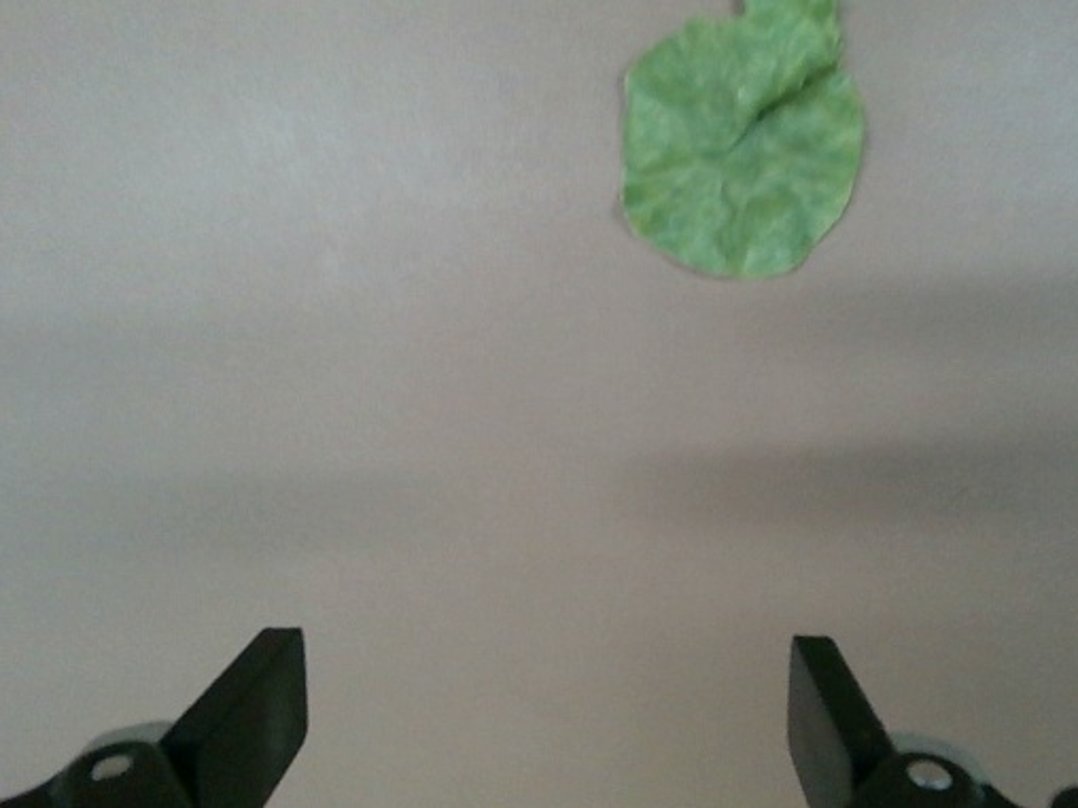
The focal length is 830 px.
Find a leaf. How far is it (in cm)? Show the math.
Pixel: (743, 132)
Edges: (652, 243), (838, 20)
Apparent size = sqrt((838 - 652)^2 + (243 - 20)^2) = 290 px
Actual size: about 12.0 cm
Distance = focal length * actual size / apparent size = 830 * 12.0 / 290 = 34.3 cm
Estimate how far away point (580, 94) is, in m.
0.36
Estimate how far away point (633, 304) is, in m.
0.38
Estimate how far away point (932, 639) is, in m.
0.40
